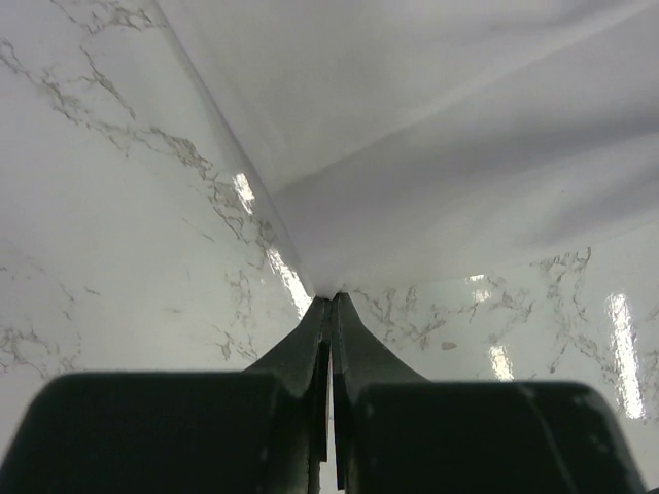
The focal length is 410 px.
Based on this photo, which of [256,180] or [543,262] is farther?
[543,262]

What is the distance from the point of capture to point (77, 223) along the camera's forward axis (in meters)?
0.214

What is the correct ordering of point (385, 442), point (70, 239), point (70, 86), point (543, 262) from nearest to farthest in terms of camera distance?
point (385, 442) → point (70, 86) → point (70, 239) → point (543, 262)

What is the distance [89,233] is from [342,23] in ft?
0.565

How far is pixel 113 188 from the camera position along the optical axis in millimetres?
211

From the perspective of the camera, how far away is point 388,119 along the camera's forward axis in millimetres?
216

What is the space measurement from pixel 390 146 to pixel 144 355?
19.1 cm

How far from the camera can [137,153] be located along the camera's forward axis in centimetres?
20.7

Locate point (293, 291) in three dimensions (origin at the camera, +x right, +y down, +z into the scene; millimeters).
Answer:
(-25, 26, 241)

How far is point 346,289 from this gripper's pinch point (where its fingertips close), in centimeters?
9.6

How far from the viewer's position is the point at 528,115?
8.69 inches

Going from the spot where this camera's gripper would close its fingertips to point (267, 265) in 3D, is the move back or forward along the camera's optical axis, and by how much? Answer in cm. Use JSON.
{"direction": "forward", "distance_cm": 8.5}

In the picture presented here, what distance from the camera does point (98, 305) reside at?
0.230 m

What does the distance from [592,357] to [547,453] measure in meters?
0.311

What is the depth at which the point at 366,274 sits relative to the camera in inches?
9.54

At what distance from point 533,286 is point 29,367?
0.314m

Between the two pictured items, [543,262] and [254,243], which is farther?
[543,262]

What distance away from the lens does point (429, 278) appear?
0.248 meters

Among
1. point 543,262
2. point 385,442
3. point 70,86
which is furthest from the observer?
point 543,262

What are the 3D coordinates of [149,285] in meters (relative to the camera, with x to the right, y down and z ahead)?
(-0.106, 0.021, 0.230)

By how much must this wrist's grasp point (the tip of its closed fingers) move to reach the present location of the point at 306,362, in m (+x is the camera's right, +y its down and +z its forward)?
(-0.004, 0.005, -0.066)

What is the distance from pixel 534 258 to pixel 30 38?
11.57 inches

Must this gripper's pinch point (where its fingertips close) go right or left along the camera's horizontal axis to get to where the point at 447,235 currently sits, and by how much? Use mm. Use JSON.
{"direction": "right", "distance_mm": 67}

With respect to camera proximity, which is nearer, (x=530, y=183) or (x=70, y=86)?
(x=70, y=86)

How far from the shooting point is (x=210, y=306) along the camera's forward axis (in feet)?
0.781

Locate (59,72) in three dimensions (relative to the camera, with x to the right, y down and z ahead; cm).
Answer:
(-13.2, -8.4, 19.1)

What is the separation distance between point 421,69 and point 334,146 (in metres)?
0.060
